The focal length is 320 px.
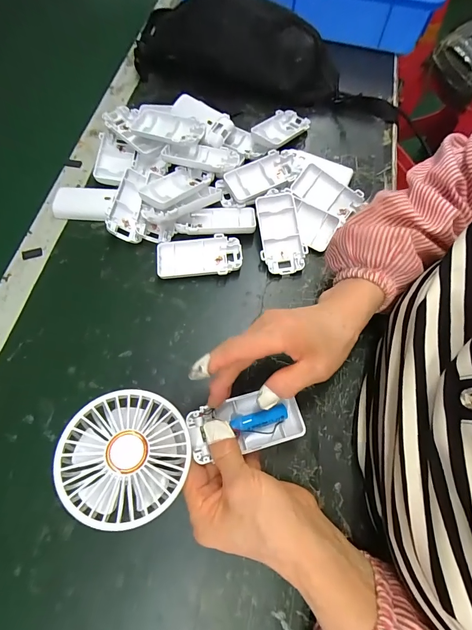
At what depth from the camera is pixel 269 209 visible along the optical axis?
0.375 meters

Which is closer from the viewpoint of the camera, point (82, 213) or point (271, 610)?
point (271, 610)

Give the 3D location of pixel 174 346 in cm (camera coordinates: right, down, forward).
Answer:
(-6.5, 3.3, 33.4)

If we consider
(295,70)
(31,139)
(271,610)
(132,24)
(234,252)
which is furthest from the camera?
(31,139)

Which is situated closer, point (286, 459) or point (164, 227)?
point (286, 459)

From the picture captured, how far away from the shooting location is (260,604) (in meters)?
0.250

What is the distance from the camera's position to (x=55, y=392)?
12.36 inches

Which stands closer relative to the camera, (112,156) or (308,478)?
(308,478)

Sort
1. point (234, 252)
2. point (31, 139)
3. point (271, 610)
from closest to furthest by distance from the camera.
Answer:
1. point (271, 610)
2. point (234, 252)
3. point (31, 139)

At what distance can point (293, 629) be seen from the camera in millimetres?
245

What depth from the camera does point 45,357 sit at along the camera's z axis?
326 millimetres

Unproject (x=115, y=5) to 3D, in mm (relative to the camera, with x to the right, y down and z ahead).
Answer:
(-289, -742, 768)

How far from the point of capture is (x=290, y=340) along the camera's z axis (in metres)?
0.227

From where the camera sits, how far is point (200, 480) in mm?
239

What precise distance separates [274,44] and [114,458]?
0.558 m

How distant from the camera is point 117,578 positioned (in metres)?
0.253

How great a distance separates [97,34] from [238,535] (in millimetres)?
1161

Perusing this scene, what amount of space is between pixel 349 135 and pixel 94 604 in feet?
1.928

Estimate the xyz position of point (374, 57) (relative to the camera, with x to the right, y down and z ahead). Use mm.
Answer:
(239, -442, 550)

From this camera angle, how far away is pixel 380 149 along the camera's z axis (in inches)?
17.64

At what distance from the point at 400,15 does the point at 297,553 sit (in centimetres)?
69.7

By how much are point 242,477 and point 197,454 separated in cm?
5.2

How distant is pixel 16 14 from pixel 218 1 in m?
0.768
